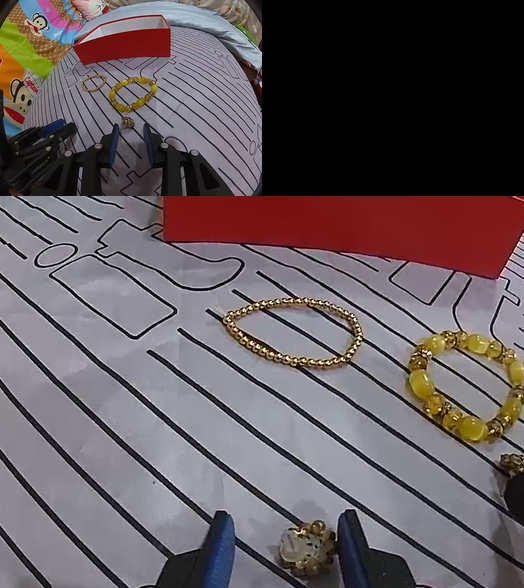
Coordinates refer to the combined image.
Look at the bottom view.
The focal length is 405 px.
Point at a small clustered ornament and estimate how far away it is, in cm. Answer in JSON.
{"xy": [308, 546], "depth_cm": 12.5}
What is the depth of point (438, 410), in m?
0.166
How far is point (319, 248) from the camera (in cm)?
22.4
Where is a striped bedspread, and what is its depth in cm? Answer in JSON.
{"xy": [34, 410], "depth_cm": 13.8}
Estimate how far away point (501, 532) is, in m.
0.141
